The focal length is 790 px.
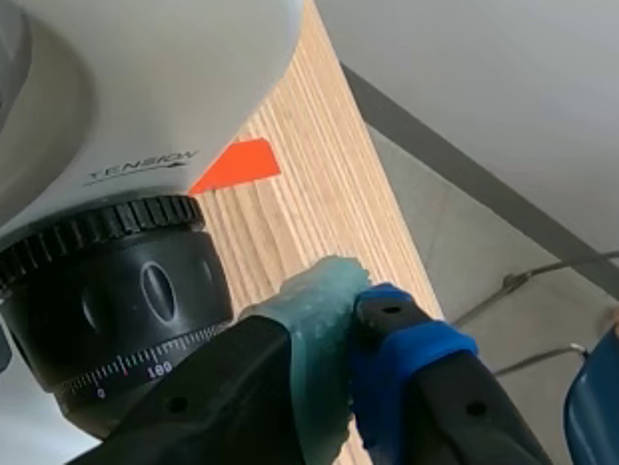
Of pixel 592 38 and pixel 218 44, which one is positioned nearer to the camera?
pixel 218 44

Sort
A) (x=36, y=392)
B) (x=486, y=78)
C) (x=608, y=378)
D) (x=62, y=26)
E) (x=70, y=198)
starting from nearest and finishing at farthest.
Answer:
(x=62, y=26)
(x=70, y=198)
(x=36, y=392)
(x=608, y=378)
(x=486, y=78)

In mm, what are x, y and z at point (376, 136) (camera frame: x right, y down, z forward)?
(125, -174, 1445)

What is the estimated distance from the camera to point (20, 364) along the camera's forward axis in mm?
258

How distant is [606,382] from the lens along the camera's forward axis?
2.998 ft

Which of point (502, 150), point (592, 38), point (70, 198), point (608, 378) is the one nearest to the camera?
point (70, 198)

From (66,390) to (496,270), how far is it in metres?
1.372

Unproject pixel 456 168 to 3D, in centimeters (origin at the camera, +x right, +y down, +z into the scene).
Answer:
(27.6, -11.9, 145.8)

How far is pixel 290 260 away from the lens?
15.43 inches

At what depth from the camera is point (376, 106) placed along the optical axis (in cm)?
139.7

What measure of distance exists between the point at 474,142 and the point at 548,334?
1.416 ft

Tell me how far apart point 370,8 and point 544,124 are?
34.1 centimetres

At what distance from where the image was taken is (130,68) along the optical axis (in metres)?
0.133

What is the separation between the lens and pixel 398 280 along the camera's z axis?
1.388 ft

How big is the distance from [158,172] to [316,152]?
0.238m

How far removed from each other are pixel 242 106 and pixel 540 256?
148.9 centimetres

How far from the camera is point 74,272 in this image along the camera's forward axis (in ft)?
0.625

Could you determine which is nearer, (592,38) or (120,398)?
(120,398)

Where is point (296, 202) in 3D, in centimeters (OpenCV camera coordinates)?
(-0.6, -1.5, 40.6)

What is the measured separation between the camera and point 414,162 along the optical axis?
1.470m

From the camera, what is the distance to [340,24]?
1.258 m

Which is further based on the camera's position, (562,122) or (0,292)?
(562,122)

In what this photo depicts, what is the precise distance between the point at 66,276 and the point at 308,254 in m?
0.215
